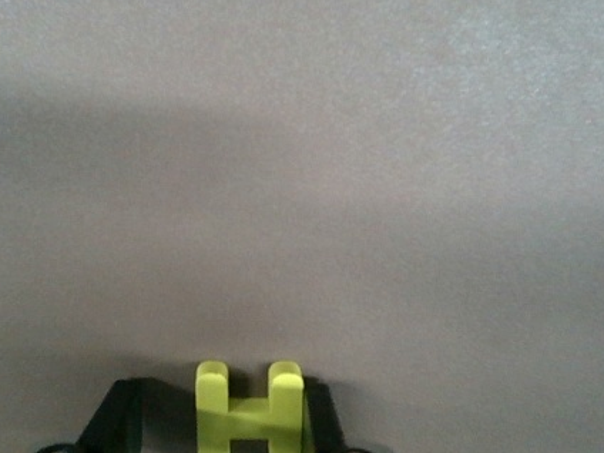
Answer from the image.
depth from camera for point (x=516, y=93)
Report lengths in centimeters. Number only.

14.4

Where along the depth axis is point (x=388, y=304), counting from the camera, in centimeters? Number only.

15.4

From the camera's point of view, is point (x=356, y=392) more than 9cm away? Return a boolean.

true

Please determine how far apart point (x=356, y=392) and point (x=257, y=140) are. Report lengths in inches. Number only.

3.0

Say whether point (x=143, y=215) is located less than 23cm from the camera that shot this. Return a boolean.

true

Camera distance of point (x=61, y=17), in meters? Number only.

0.131

